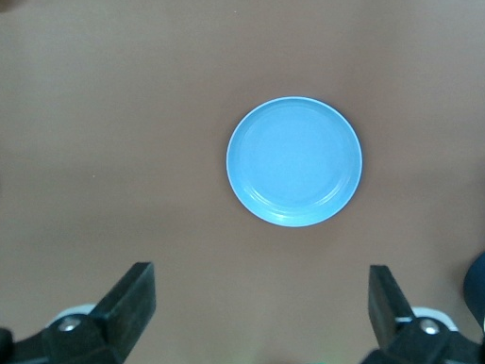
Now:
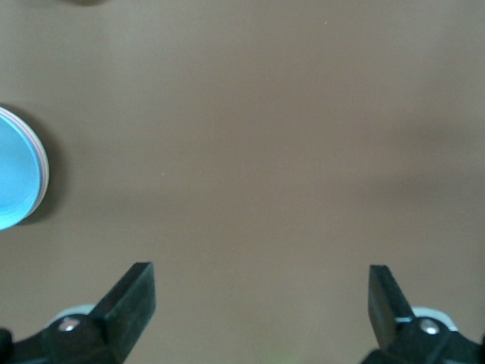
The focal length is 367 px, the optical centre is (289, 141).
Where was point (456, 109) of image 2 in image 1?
[377, 88]
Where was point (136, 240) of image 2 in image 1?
[74, 245]
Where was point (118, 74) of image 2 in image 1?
[37, 80]
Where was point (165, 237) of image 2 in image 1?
[103, 239]
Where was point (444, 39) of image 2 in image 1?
[357, 18]
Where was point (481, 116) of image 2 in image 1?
[404, 93]
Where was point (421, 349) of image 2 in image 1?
on the gripper
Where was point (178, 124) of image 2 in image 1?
[102, 124]
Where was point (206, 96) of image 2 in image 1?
[126, 95]
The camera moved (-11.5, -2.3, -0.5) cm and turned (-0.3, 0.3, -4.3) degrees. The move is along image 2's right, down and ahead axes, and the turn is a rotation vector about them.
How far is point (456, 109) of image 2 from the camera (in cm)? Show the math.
In image 1: (377, 88)
Lens distortion: small
With the camera's turn undone = (377, 88) rotated by (0.3, -0.3, 4.3) degrees = (379, 93)
Parallax in x = 379 - 456 = -77 px
Pixels from centre = 379 - 289 = 90 px
Depth = (focal length · move right - pixels from centre · move ahead) / parallax = (367 · (-11.5) - 90 · (-0.5)) / (-77) = (-4220.5 - (-45)) / (-77) = -4175.5 / (-77) = 54.2 cm
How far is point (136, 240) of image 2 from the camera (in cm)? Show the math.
In image 1: (74, 245)
Lens distortion: small
With the camera's turn undone = (74, 245) rotated by (0.3, -0.3, 4.3) degrees = (65, 227)
Parallax in x = 65 - 136 = -71 px
Pixels from centre = 65 - 289 = -224 px
Depth = (focal length · move right - pixels from centre · move ahead) / parallax = (367 · (-11.5) - (-224) · (-0.5)) / (-71) = (-4220.5 - 112) / (-71) = -4332.5 / (-71) = 61.0 cm
